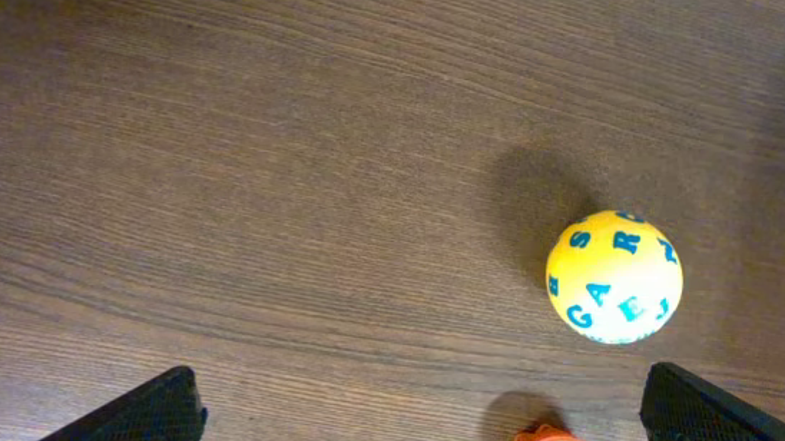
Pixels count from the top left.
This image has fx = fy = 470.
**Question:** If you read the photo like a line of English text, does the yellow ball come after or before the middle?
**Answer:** after

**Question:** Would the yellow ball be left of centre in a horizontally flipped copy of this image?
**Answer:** yes

